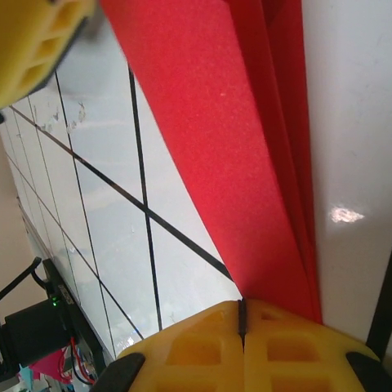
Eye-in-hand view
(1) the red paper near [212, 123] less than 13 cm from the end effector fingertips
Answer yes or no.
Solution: Yes.
